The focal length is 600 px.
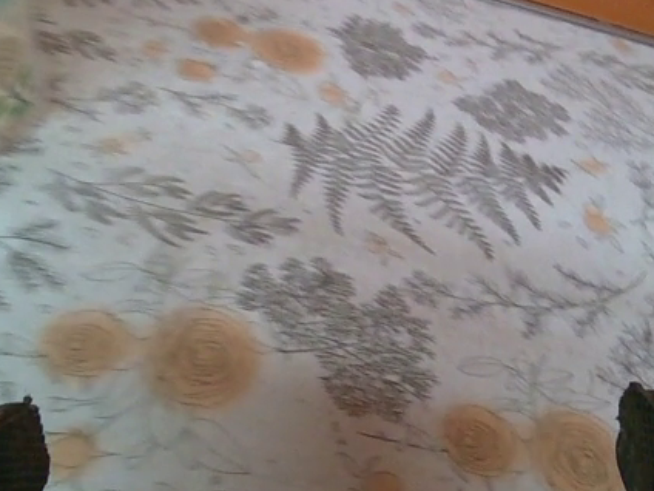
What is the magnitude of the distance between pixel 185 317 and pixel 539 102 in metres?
0.256

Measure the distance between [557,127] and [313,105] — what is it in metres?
0.148

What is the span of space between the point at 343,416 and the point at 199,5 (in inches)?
9.96

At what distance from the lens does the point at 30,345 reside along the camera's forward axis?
0.205 m

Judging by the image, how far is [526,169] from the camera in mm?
324

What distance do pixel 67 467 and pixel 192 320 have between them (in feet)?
0.210

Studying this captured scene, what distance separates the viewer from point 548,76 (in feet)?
1.265

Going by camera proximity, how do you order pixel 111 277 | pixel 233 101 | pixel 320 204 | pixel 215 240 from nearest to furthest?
1. pixel 111 277
2. pixel 215 240
3. pixel 320 204
4. pixel 233 101

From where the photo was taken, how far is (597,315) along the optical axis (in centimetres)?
27.2

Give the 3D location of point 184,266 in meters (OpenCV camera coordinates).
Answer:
(-0.057, 0.008, 0.238)

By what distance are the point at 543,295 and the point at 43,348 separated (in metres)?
0.206

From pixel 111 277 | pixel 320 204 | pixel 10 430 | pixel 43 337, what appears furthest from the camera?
pixel 320 204

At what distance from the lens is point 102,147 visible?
0.871ft

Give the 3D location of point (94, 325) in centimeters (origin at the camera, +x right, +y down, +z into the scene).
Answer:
(-8.4, 2.8, 21.6)

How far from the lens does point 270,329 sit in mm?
231

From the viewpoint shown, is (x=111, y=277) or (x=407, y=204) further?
(x=407, y=204)

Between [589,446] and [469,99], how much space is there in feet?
0.662

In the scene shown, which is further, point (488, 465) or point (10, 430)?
point (488, 465)

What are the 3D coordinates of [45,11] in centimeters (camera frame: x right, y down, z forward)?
(-15.1, -12.5, 31.3)

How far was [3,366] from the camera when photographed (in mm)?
199

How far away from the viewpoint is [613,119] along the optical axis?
1.221 ft

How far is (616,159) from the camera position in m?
0.347

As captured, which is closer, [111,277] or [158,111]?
[111,277]
